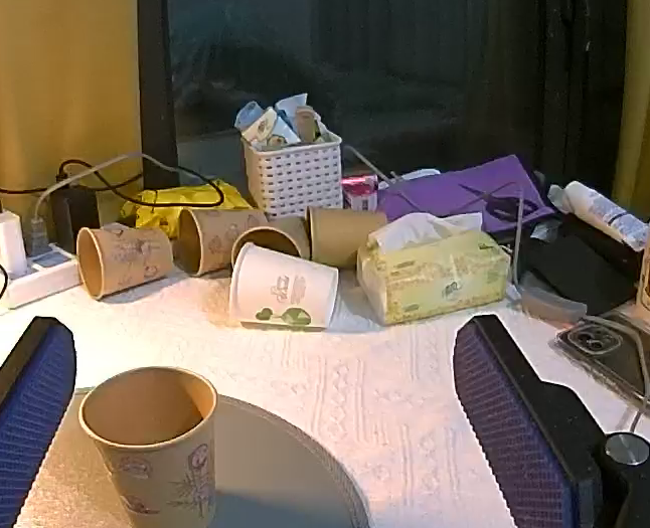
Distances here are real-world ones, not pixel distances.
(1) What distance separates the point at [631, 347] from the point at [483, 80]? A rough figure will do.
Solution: About 85 centimetres apart.
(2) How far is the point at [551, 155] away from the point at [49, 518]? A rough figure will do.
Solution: The distance is about 110 centimetres.
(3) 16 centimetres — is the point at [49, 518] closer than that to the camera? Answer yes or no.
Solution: No.
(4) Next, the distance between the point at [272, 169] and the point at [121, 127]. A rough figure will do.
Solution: Roughly 18 centimetres in a straight line.
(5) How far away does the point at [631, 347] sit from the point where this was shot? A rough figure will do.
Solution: 46 centimetres, roughly.
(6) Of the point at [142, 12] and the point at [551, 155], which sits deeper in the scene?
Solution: The point at [551, 155] is further away.
